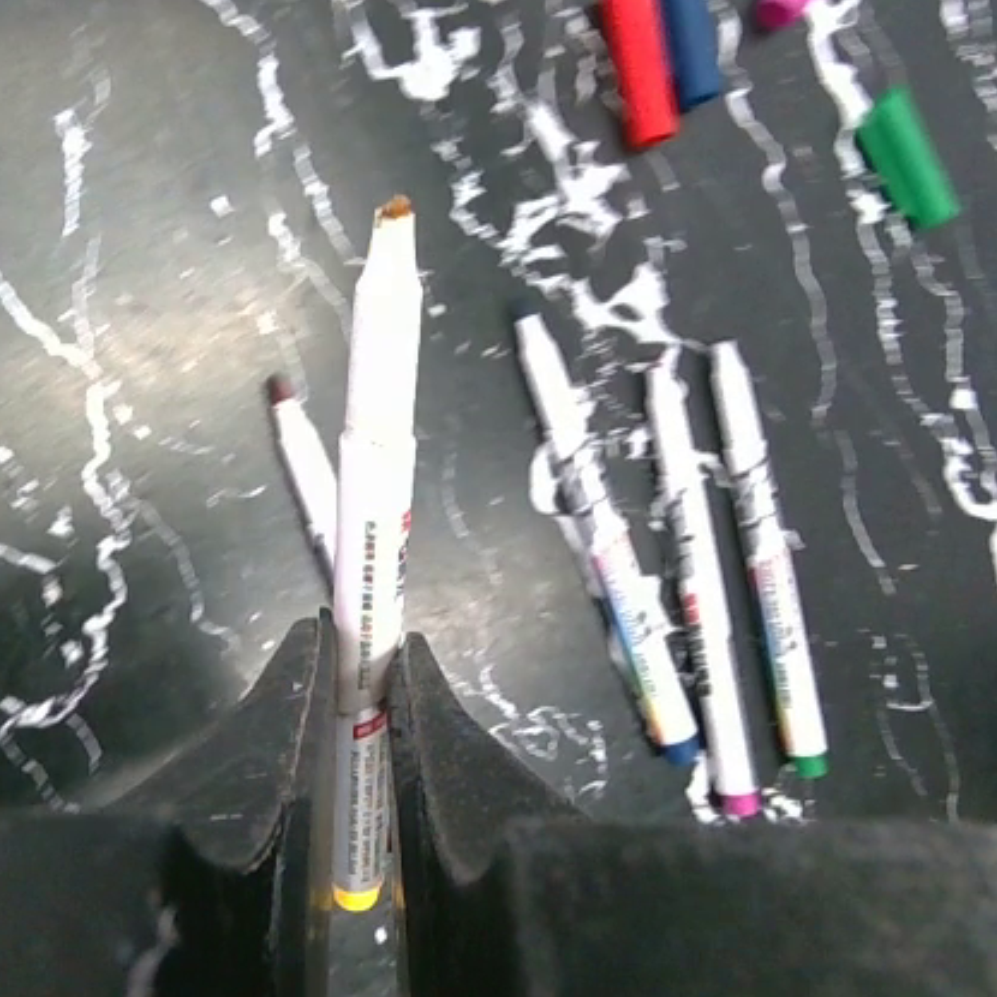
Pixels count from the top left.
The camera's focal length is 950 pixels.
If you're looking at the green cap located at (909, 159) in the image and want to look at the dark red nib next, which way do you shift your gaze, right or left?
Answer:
left
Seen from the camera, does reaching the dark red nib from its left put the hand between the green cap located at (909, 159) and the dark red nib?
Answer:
no
